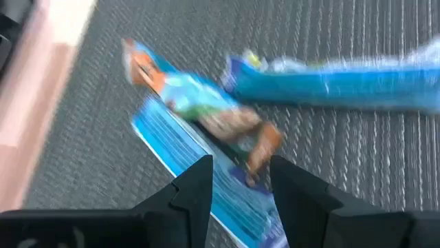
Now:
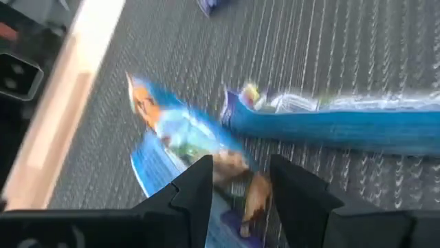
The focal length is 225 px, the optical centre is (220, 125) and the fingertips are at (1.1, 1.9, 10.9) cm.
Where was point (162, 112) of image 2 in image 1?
[167, 78]
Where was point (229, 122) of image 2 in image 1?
[234, 86]
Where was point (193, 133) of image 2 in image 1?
[201, 97]
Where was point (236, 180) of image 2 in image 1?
[244, 135]
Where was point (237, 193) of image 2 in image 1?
[244, 148]
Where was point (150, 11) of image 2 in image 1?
out of view
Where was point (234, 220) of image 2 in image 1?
[240, 175]
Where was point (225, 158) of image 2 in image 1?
[236, 116]
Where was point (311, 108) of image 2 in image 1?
[310, 69]
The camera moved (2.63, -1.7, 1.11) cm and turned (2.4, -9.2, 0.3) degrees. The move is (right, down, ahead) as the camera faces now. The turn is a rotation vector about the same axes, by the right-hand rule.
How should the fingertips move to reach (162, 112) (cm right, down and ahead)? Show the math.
Match in image 1: (167, 78)
Lens distortion: small
Without the rotation = (167, 78) rotated by (-2.4, 9.2, -0.3) degrees = (204, 89)
Disparity in x = 204 - 162 = 42 px
Pixels from centre = 204 - 220 = -16 px
Depth = (focal length × move right - pixels from centre × move ahead) / disparity = (225 × 2.63 - (-16) × 1.11) / 42 = (591.75 - (-17.76)) / 42 = 609.51 / 42 = 14.5 cm
Right of the camera = (x - centre x) × depth / focal length = (162 - 220) × 14.5 / 225 = -3.7 cm
Down from the camera = (y - centre y) × depth / focal length = (112 - 125) × 14.5 / 225 = -0.8 cm
Offset = (right, down, depth) - fingertips = (-3.7, -0.8, 14.5) - (1.1, 1.9, 10.9) = (-4.8, -2.7, 3.6) cm
Is that point where the fingertips would close? no
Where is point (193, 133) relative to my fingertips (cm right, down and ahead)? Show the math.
Match in image 1: (201, 97)
Lens distortion: small
Without the rotation = (201, 97) rotated by (-2.4, 9.2, -0.3) degrees = (237, 107)
Disparity in x = 237 - 193 = 44 px
Pixels from centre = 237 - 220 = 17 px
Depth = (focal length × move right - pixels from centre × move ahead) / disparity = (225 × 2.63 - 17 × 1.11) / 44 = (591.75 - 18.87) / 44 = 572.88 / 44 = 13.0 cm
Right of the camera = (x - centre x) × depth / focal length = (193 - 220) × 13.0 / 225 = -1.6 cm
Down from the camera = (y - centre y) × depth / focal length = (133 - 125) × 13.0 / 225 = 0.5 cm
Offset = (right, down, depth) - fingertips = (-1.6, 0.5, 13.0) - (1.1, 1.9, 10.9) = (-2.7, -1.4, 2.1) cm
Is that point where the fingertips would close? no
